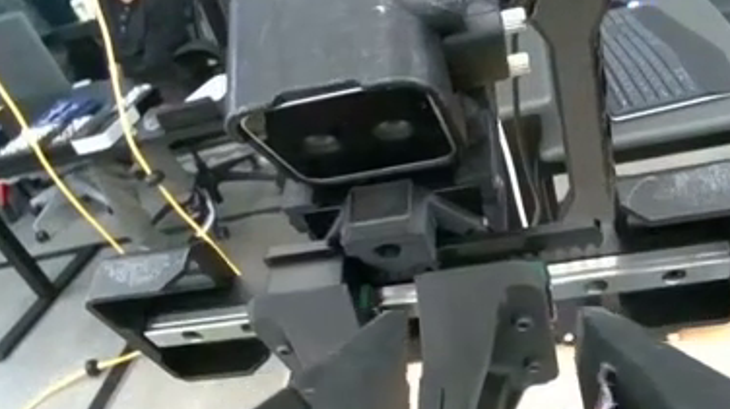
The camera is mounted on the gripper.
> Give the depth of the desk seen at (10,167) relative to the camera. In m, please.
2.25 m.
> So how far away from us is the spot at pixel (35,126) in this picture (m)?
2.39 m.
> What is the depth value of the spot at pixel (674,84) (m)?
0.97 m.
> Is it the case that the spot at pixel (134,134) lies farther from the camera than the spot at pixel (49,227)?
No.
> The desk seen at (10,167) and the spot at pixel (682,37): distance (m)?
2.12 m.
